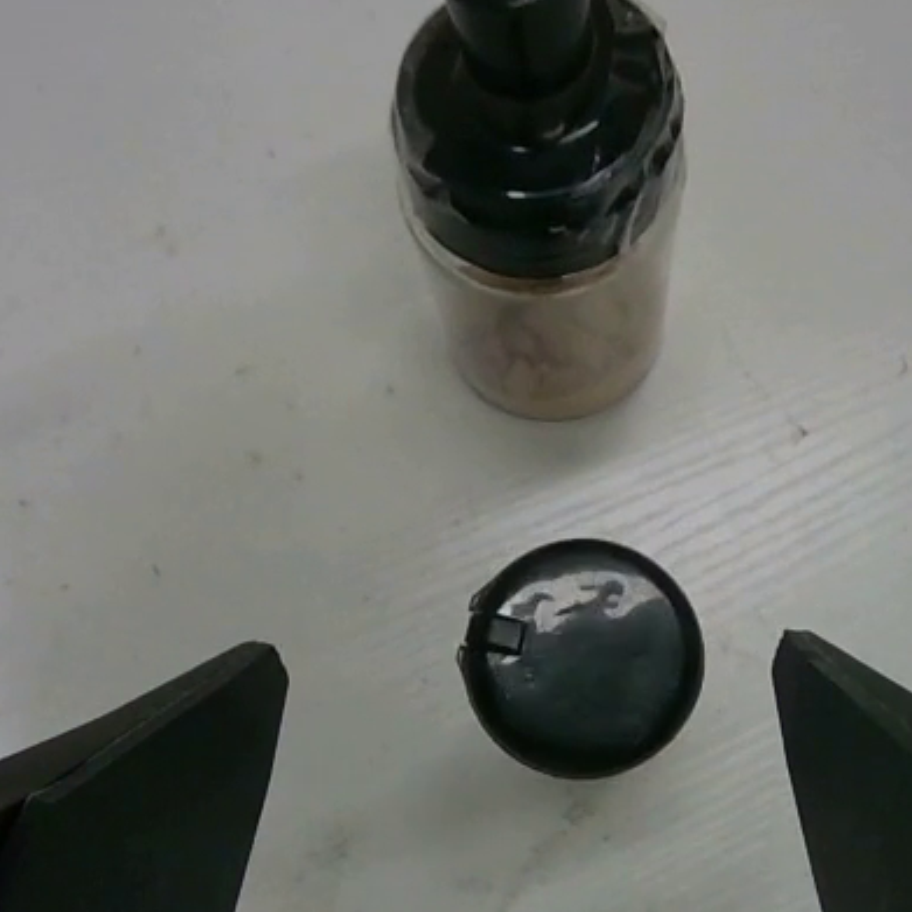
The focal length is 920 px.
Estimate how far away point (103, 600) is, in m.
0.269
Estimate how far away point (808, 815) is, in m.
0.129
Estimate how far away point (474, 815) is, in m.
0.250
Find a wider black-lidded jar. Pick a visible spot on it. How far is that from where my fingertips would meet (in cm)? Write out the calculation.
Where the fingertips would meet: at (526, 659), depth: about 14.9 cm
Wider black-lidded jar: at (539, 89), depth: about 16.3 cm
Forward = object depth - fingertip depth = 16.3 - 14.9 = 1.4 cm
Right of the fingertips: about 0.2 cm
Down from the fingertips: about -10.0 cm
Straight-line distance = sqrt(forward^2 + right^2 + down^2) = sqrt(1.4^2 + 0.2^2 + (-10.0)^2) = 10.1 cm
